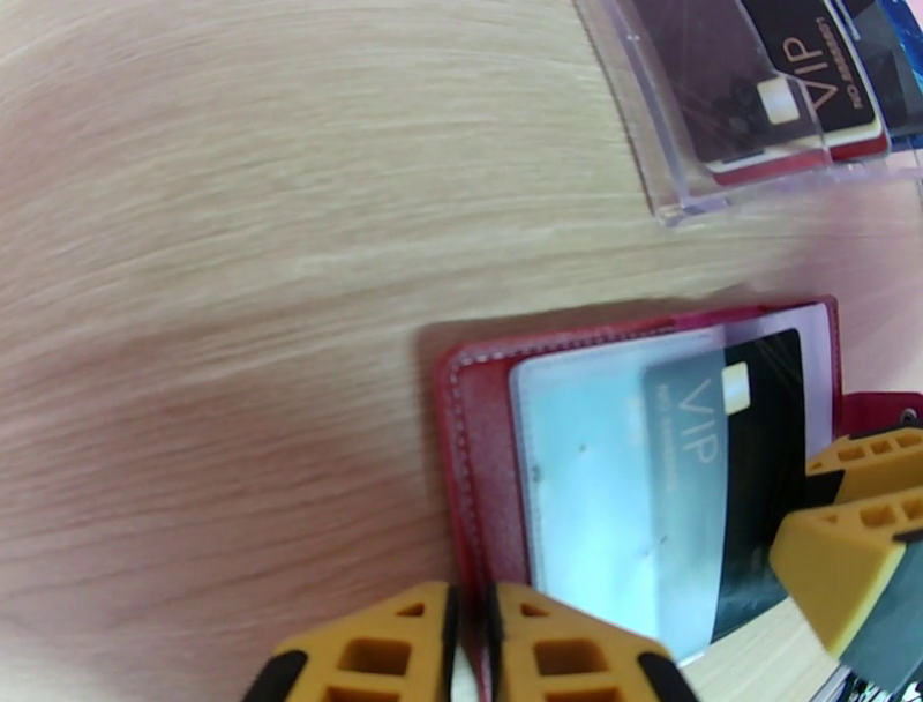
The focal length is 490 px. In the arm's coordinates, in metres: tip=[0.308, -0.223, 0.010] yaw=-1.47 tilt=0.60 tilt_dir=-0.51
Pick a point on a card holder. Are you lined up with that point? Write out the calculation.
Card holder: at (473, 463)
Going straight down, the gripper lands at: (468, 587)
Offset right in the picture ≈ -0.001 m
Offset up in the picture ≈ 0.028 m
Picture right, in the arm's axes = (cos(yaw), sin(yaw)) = (cos(-1.47), sin(-1.47)) = (0.101, -0.995)
Picture up, in the arm's axes = (-sin(yaw), cos(yaw)) = (0.995, 0.101)
Move = offset right × picture right + offset up × picture up = -0.001 × (0.101, -0.995) + 0.028 × (0.995, 0.101) = (0.028, 0.004) m
Goal = tip + move = (0.308, -0.223) + (0.028, 0.004) = (0.336, -0.219) m
Distance to move = √(0.028² + 0.004²) = 0.028 m
Lined up (within 0.02 m)? 0.028 ≥ 0.02, so no
